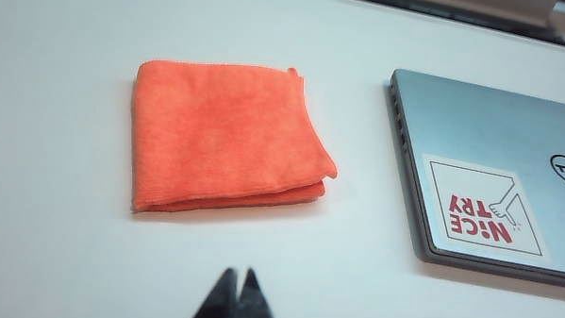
The arm's lateral step to align the jaws with the laptop is 7.8in right.
To be level with the orange rag, the gripper must still advance 9.1in.
Measured from the fingertips, the white-and-red sticker is 12.3in away.
The remaining forward travel before the fingers are even with the laptop is 10.7in.
To bring the tool in line with the orange rag, nudge it left.
